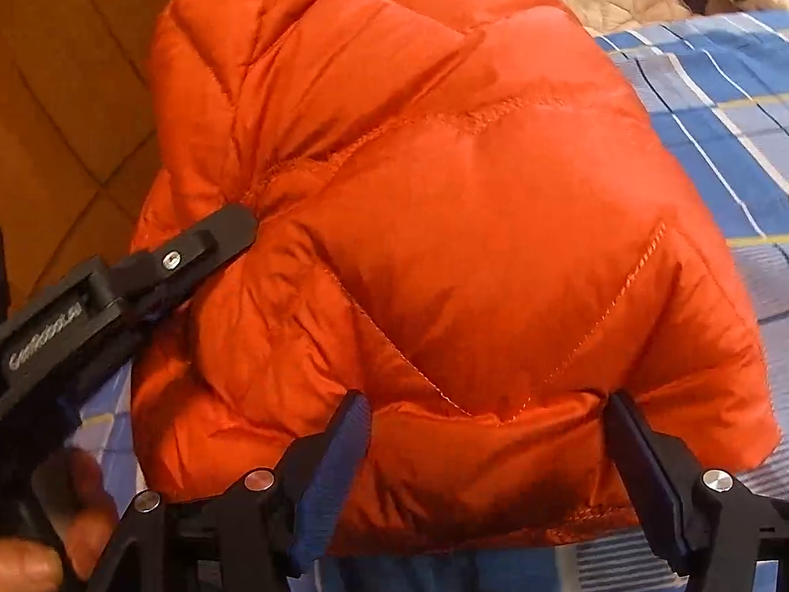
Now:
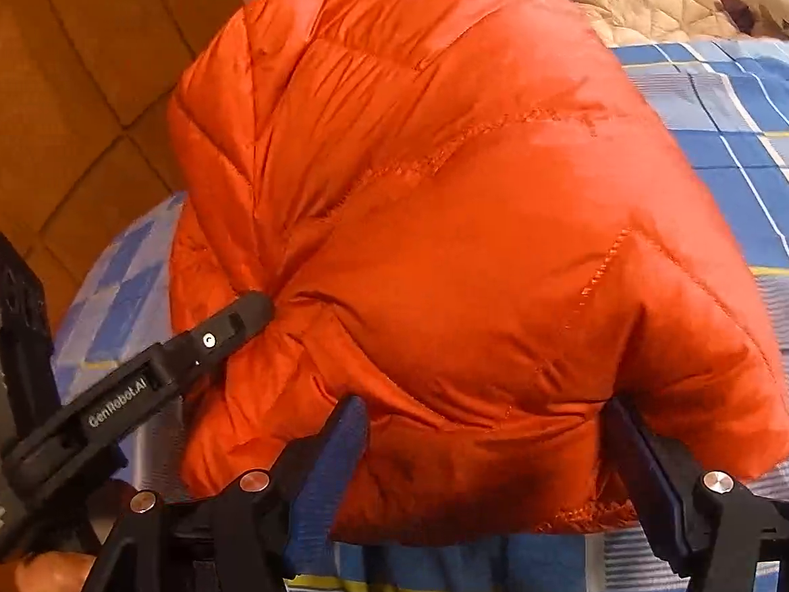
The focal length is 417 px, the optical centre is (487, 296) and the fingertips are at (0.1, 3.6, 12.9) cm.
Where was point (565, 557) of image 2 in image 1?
[535, 568]
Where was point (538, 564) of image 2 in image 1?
[507, 576]
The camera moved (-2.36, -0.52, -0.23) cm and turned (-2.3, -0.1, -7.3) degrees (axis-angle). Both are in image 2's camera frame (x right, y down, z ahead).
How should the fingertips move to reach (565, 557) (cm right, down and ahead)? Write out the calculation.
Match in image 1: (535, 568)
Lens distortion: too large to triangulate
Estimated depth: about 13.4 cm
Right of the camera: about 3.0 cm
Down from the camera: about 9.9 cm
From the fingertips = (right, down, depth) - fingertips = (3.0, 9.9, 13.4) - (0.1, 3.6, 12.9) = (2.9, 6.3, 0.5) cm
Is that point where the fingertips would close? no
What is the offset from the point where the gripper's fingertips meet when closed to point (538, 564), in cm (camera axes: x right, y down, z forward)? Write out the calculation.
Match in image 1: (507, 576)
Lens distortion: too large to triangulate
Estimated depth: about 13.5 cm
Right of the camera: about 1.9 cm
Down from the camera: about 10.3 cm
From the fingertips = (right, down, depth) - fingertips = (1.9, 10.3, 13.5) - (0.1, 3.6, 12.9) = (1.8, 6.7, 0.6) cm
Is that point where the fingertips would close? no
